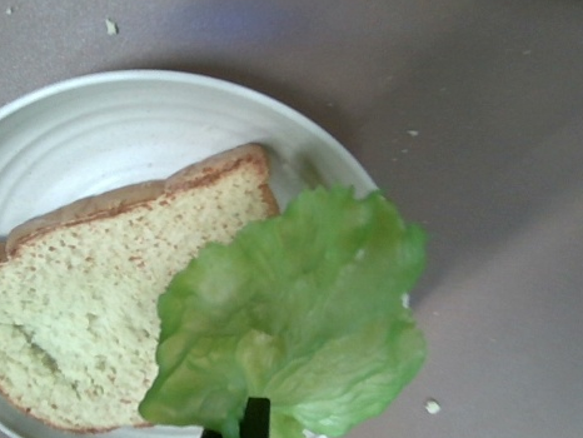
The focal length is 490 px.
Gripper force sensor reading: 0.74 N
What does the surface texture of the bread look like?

It is speckled with many small pores and brownish flecks.

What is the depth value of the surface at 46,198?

18.7 centimetres.

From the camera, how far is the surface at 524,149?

21.0 centimetres.

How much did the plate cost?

I can't tell from the photo.

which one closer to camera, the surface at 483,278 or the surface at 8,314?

The surface at 8,314.

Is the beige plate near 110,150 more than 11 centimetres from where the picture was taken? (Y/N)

Y.

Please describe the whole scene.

A pale round plate holding a slice of bread sits on a grey-brown surface with a few crumbs scattered around. A green lettuce leaf is in front of the bread, and dark gripper tips show at the bottom edge.

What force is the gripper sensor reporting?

0.74 N

